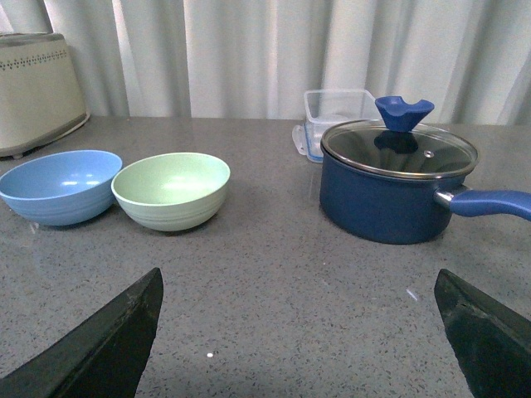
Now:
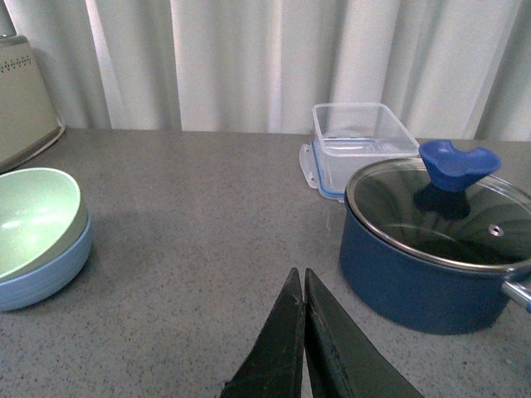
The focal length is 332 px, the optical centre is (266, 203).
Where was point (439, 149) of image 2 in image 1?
[391, 102]
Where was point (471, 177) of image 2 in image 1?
[412, 116]
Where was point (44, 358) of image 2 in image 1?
[89, 255]
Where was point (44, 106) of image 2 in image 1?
[74, 94]
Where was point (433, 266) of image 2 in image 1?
[382, 178]
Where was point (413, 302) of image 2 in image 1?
[371, 214]
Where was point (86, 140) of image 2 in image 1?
[108, 124]
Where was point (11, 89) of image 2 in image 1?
[50, 77]
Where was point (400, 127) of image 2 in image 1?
hidden
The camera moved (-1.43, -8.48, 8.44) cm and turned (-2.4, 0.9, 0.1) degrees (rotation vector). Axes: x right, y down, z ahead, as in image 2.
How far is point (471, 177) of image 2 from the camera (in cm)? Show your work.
Same point in image 1: (412, 116)
Lens distortion: small
With the camera's turn undone = (412, 116) rotated by (2.4, -0.9, -0.1) degrees = (407, 101)
Parallax in y = 101 - 177 = -76 px
Pixels from centre = 101 - 203 = -102 px
Depth = (focal length * move down - pixels from centre * move ahead) / parallax = (332 * (-8.48) - (-102) * 8.44) / (-76) = (-2815.36 - (-860.88)) / (-76) = -1954.48 / (-76) = 25.7 cm
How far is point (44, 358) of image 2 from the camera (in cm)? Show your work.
Same point in image 1: (89, 255)
Lens distortion: small
With the camera's turn undone = (89, 255) rotated by (2.4, -0.9, -0.1) degrees = (83, 242)
Parallax in y = 242 - 358 = -116 px
Pixels from centre = 242 - 203 = 39 px
Depth = (focal length * move down - pixels from centre * move ahead) / parallax = (332 * (-8.48) - 39 * 8.44) / (-116) = (-2815.36 - 329.16) / (-116) = -3144.52 / (-116) = 27.1 cm
